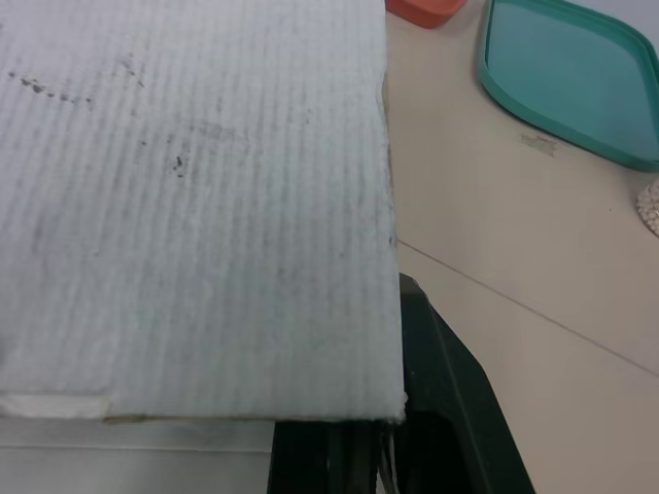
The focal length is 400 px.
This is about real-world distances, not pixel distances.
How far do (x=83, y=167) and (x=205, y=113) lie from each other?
2.1cm

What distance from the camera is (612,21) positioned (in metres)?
0.40

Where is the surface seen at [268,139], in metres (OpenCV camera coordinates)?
(-0.010, -0.018, 0.065)

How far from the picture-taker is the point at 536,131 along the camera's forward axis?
292 mm

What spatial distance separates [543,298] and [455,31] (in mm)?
263

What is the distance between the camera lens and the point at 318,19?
73 mm

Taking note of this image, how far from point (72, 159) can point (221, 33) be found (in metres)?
0.03

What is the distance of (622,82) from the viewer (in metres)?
0.35

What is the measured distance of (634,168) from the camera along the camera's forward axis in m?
0.29

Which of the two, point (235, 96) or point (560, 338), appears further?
point (560, 338)

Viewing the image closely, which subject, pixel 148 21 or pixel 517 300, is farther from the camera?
pixel 517 300

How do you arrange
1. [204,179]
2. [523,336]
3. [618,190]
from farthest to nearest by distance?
[618,190]
[523,336]
[204,179]

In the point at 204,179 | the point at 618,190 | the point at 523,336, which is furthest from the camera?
the point at 618,190

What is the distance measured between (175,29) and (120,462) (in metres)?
0.13

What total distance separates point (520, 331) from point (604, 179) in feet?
0.51

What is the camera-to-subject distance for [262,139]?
2.57 inches

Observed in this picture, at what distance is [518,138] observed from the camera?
0.929ft

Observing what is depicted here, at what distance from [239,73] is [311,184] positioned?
0.03 metres

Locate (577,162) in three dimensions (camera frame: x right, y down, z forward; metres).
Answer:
(0.173, -0.061, 0.281)

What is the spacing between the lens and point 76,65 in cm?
6.8

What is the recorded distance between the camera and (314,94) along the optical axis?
6.8 centimetres

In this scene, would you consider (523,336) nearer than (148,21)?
No

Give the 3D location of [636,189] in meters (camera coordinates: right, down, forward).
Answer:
(0.212, -0.040, 0.275)
